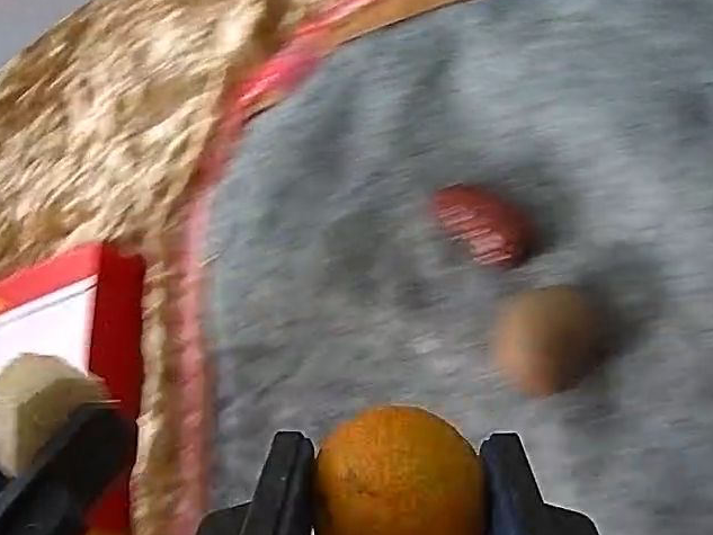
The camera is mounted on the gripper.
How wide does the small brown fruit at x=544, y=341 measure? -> about 2.6 centimetres
